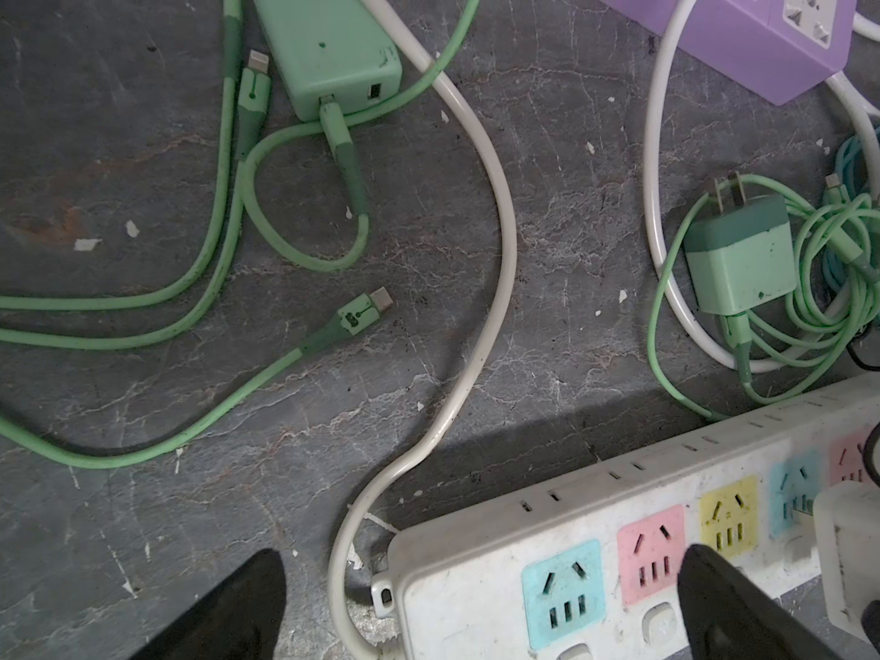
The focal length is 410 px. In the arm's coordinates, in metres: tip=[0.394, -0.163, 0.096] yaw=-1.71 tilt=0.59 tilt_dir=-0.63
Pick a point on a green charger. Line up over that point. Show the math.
Green charger: at (336, 56)
Spot straight below the gripper: (421, 481)
Offset right in the image: about -0.035 m
Offset up in the image: about 0.144 m
Image right, in the arm's axes = (cos(yaw), sin(yaw)) = (cos(-1.71), sin(-1.71)) = (-0.139, -0.990)
Image up, in the arm's axes = (-sin(yaw), cos(yaw)) = (0.990, -0.139)
Move = offset right * image right + offset up * image up = -0.035 * (-0.139, -0.990) + 0.144 * (0.990, -0.139) = (0.147, 0.015) m
Goal = tip + move = (0.394, -0.163) + (0.147, 0.015) = (0.541, -0.148) m
Distance to move = sqrt(0.147^2 + 0.015^2) = 0.148 m
Already lined up (within 0.02 m)? 0.148 >= 0.02, so no
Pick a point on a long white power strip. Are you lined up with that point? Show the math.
Long white power strip: at (526, 587)
Spot straight below the gripper: (421, 481)
Offset right in the image: about 0.034 m
Offset up in the image: about -0.031 m
Image right, in the arm's axes = (cos(yaw), sin(yaw)) = (cos(-1.71), sin(-1.71)) = (-0.139, -0.990)
Image up, in the arm's axes = (-sin(yaw), cos(yaw)) = (0.990, -0.139)
Move = offset right * image right + offset up * image up = 0.034 * (-0.139, -0.990) + (-0.031) * (0.990, -0.139) = (-0.035, -0.029) m
Goal = tip + move = (0.394, -0.163) + (-0.035, -0.029) = (0.359, -0.192) m
Distance to move = sqrt((-0.035)^2 + (-0.029)^2) = 0.045 m
Lined up (within 0.02 m)? 0.045 >= 0.02, so no
